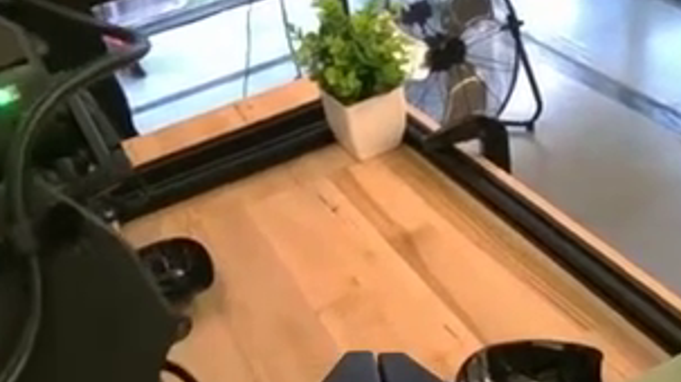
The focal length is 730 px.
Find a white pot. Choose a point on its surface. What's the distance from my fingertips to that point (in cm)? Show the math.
Where the fingertips would meet: pixel (385, 380), depth ≈ 10.9 cm
White pot: pixel (369, 122), depth ≈ 72.8 cm
Ahead = object depth − fingertip depth = 72.8 − 10.9 = 61.9 cm
Right of the fingertips ≈ 4.4 cm
Down from the fingertips ≈ -15.1 cm
Straight-line distance = √(ahead² + right² + down²) = √(61.9² + 4.4² + (-15.1)²) = 63.9 cm
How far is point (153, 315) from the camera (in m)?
0.238
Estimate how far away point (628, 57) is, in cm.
270.7
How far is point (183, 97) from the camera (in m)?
2.988
